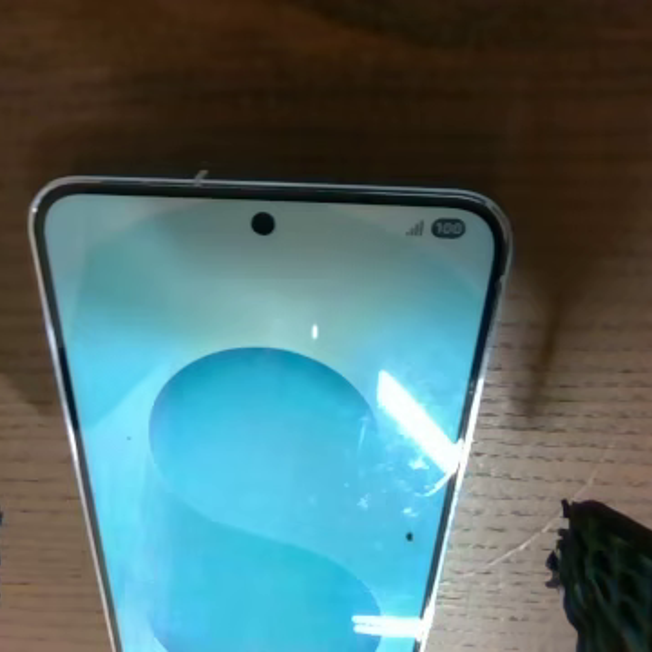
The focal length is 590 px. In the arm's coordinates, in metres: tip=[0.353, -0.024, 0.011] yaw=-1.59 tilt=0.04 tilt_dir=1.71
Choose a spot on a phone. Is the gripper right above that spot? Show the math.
Phone: pixel (270, 364)
Going straight down, the gripper lands at: (272, 479)
Error right in the image ≈ 0.000 m
Error up in the image ≈ 0.024 m
Image right, in the arm's axes = (cos(yaw), sin(yaw)) = (cos(-1.59), sin(-1.59)) = (-0.019, -1.000)
Image up, in the arm's axes = (-sin(yaw), cos(yaw)) = (1.000, -0.019)
Move = error right × image right + error up × image up = 0.000 × (-0.019, -1.000) + 0.024 × (1.000, -0.019) = (0.024, 0.000) m
New position = tip + move = (0.353, -0.024) + (0.024, 0.000) = (0.377, -0.024) m
Distance to move = √(0.024² + 0.000²) = 0.024 m
Lined up (within 0.02 m)? 0.024 ≥ 0.02, so no
